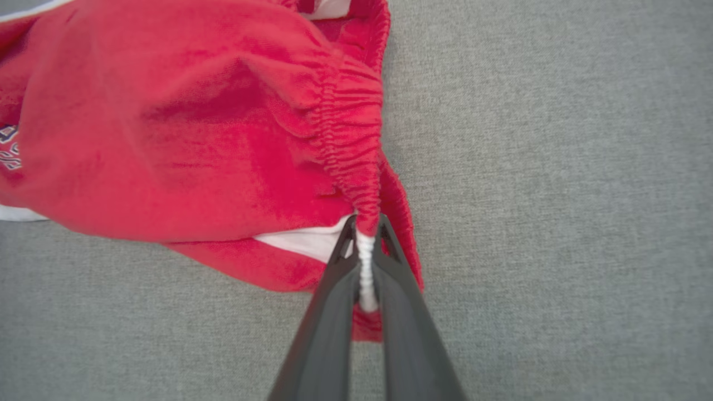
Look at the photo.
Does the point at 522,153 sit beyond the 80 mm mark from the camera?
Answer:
Yes
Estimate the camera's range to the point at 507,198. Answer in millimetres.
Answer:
The camera is 123 mm from the point at 507,198.
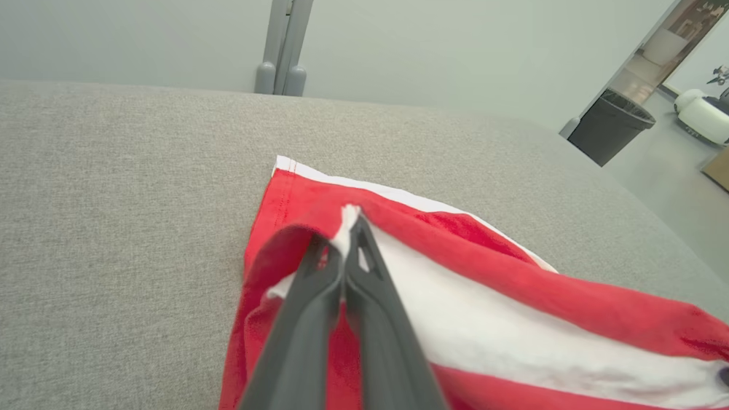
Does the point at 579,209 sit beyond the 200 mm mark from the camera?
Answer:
Yes
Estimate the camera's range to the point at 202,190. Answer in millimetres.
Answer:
The camera is 260 mm from the point at 202,190.
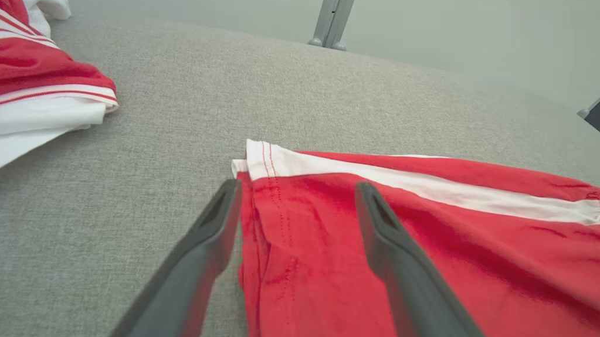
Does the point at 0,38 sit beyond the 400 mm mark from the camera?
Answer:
No
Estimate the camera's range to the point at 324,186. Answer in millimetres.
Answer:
The camera is 206 mm from the point at 324,186.
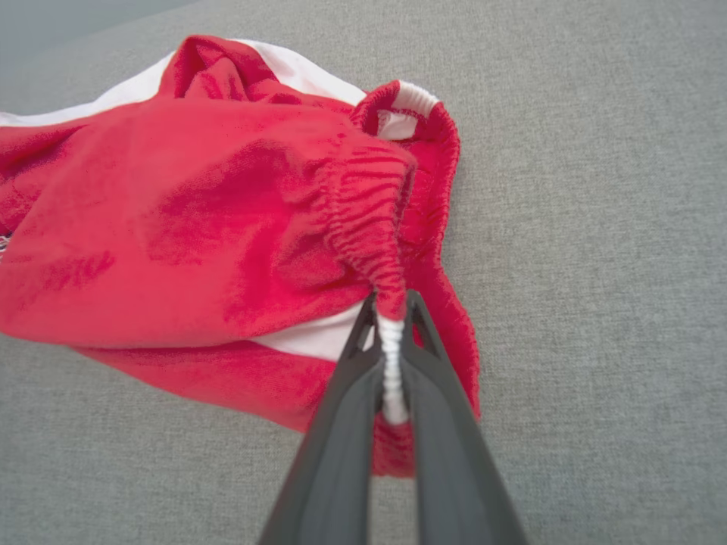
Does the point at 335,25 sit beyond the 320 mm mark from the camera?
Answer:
No
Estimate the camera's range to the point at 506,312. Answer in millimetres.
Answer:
The camera is 156 mm from the point at 506,312.
